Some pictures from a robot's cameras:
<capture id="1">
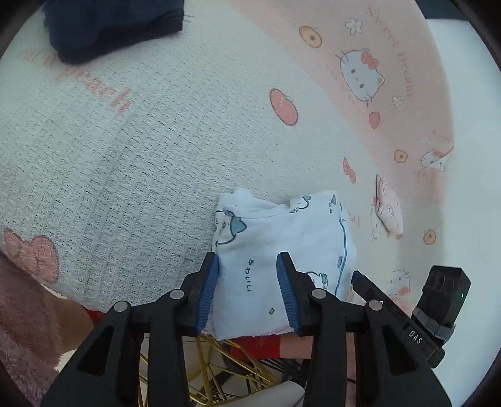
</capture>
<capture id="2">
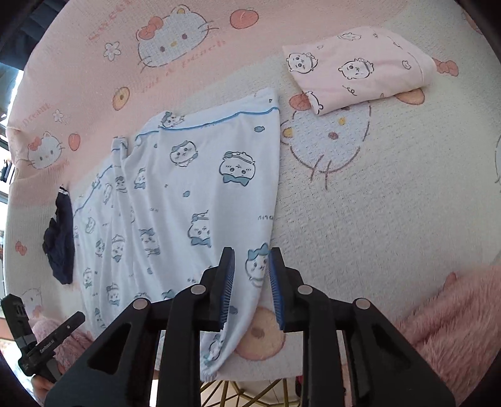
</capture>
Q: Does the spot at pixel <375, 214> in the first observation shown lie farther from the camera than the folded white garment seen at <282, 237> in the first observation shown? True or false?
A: true
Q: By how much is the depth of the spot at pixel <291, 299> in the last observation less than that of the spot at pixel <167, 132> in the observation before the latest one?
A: 2.3 in
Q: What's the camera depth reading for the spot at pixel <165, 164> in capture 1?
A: 5.1 in
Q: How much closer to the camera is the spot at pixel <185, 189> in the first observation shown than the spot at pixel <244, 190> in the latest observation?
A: 2.1 in
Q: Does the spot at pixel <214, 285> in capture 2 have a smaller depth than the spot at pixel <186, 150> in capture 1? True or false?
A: true
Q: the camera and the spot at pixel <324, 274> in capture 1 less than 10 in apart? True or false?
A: true
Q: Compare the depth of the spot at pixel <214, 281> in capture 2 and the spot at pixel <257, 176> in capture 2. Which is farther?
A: the spot at pixel <257, 176> in capture 2
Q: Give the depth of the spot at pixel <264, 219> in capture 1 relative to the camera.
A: 5.9 in
